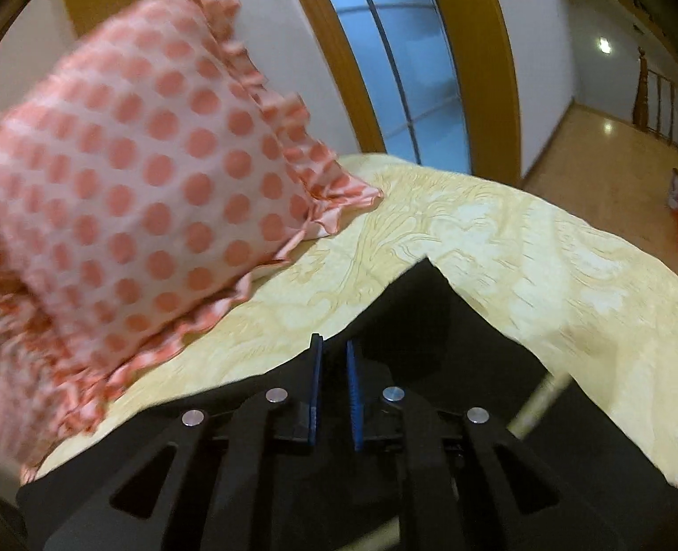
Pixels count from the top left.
Is a yellow bedspread visible? True or false?
Answer: true
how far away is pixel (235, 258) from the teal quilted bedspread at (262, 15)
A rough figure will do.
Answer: can't see any teal quilted bedspread
what depth is pixel (131, 332) at
A rough figure will do.
Answer: 9 inches
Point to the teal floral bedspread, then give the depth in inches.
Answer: teal floral bedspread not visible
